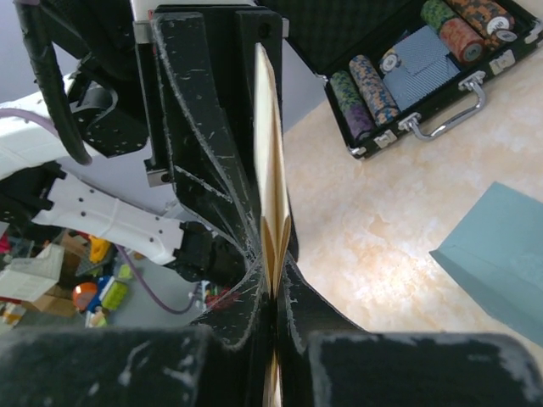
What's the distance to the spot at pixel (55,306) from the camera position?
~2758 mm

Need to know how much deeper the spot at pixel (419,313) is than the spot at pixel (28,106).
~102 mm

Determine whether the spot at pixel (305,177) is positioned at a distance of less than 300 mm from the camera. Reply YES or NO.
NO

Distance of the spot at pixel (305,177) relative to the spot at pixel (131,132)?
~427 mm

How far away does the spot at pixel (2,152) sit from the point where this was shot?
~366 mm

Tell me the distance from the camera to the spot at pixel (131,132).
~292 mm

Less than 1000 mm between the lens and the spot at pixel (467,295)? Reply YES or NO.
YES

